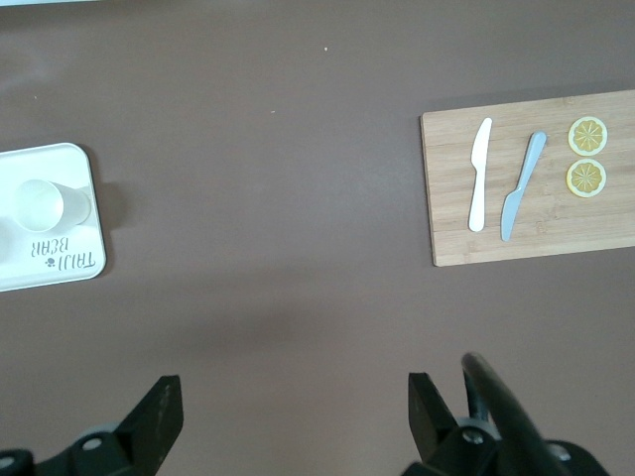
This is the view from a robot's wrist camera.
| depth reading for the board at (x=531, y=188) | 59 centimeters |
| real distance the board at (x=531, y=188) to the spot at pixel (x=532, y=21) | 26 centimeters |
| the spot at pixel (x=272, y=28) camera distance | 60 centimeters |
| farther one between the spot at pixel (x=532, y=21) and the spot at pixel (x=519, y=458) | The spot at pixel (x=532, y=21) |
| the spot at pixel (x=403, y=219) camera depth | 61 centimeters |
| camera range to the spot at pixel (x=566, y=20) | 58 centimeters |
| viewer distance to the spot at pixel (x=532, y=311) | 61 centimeters |
